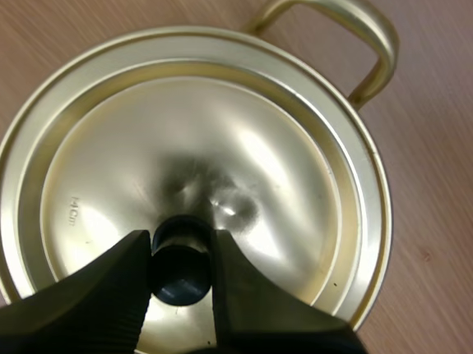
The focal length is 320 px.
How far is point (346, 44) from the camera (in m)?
0.190
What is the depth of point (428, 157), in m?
0.202
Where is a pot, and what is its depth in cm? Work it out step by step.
Position in the image: (203, 123)
Edge pixels: (10, 127), (378, 156)
Apparent size = √((378 − 10)² + (156 − 127)²) = 369 px
Physical size ≈ 15.4 cm
Depth = focal length × physical size ÷ apparent size = 320 × 15.4 ÷ 369 = 13.4 cm
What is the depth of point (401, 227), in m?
0.211
